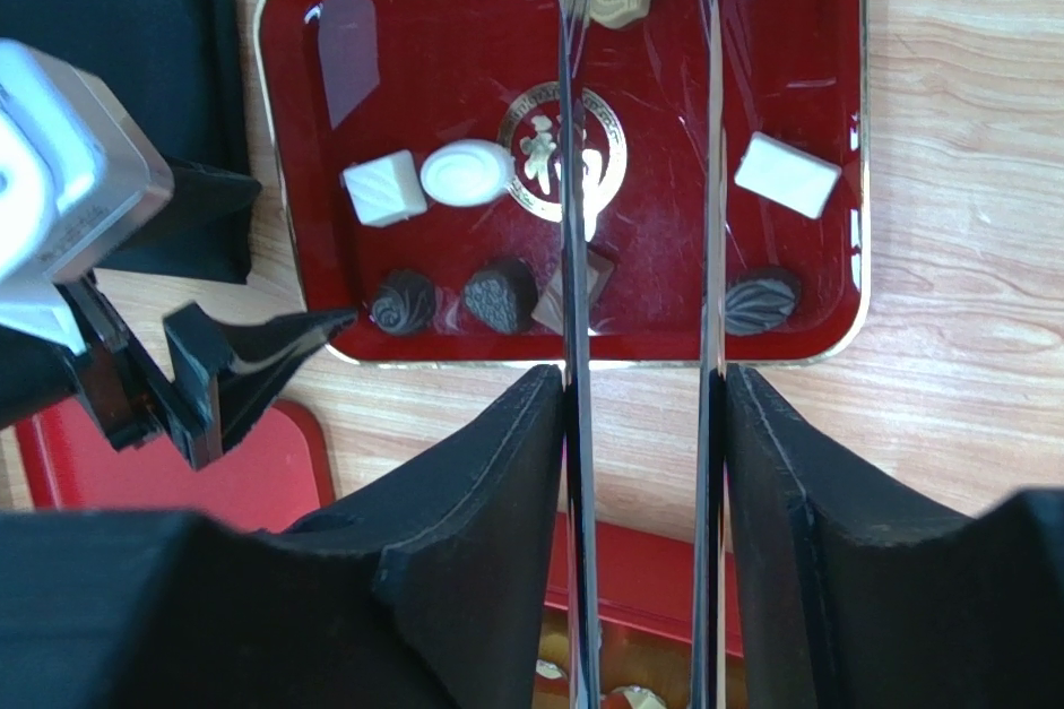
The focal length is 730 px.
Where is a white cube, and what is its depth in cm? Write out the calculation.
Position in the image: (788, 175)
Opposite edges: (743, 156), (828, 194)
Size in the image = √((828 - 743)² + (194 - 156)²) = 93 px
Actual size ≈ 3.5 cm
Depth = focal length × actual size / size in the image = 730 × 3.5 / 93 = 27.5 cm
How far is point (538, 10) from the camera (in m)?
0.286
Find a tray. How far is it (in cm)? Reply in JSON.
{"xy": [406, 34], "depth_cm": 30.1}
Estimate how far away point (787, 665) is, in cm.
7.7
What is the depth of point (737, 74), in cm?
27.6
